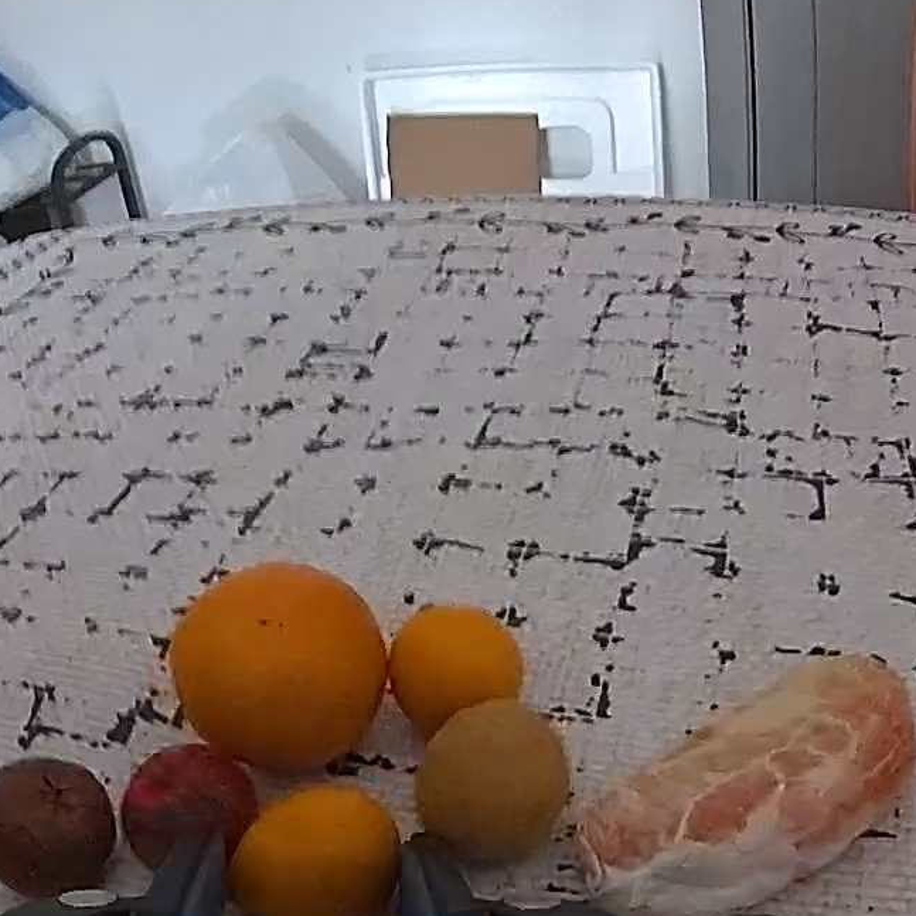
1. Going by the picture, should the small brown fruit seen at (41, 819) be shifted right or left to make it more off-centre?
left
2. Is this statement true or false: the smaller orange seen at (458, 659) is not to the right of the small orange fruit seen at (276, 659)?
false
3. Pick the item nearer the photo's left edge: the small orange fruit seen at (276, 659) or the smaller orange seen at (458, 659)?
the small orange fruit
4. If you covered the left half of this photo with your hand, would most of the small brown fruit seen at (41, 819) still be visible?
no
